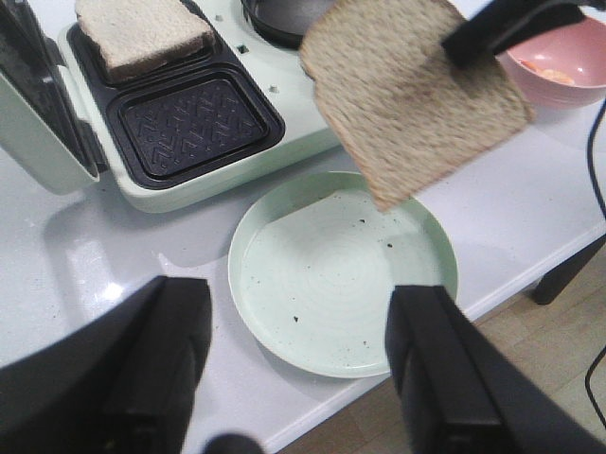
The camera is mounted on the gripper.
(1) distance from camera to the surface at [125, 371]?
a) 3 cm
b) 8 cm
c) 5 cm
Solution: b
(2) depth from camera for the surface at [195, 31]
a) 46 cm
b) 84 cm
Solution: a
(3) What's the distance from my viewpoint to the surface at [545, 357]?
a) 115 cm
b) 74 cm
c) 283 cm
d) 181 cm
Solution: a
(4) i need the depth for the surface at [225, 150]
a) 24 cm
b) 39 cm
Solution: b
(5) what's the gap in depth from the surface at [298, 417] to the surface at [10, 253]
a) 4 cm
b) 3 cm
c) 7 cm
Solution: c
